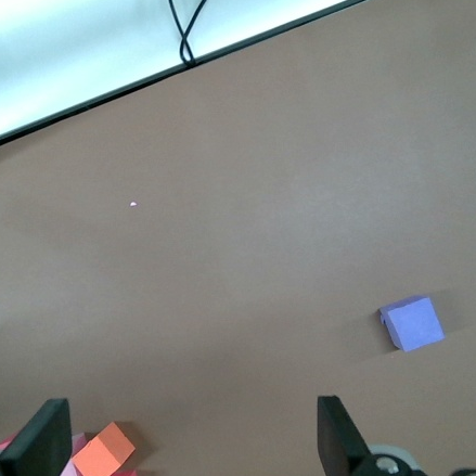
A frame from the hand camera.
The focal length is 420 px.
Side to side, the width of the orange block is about 5.8 centimeters.
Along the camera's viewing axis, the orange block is 64.1 centimeters out.
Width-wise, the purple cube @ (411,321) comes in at 6.9 centimeters.
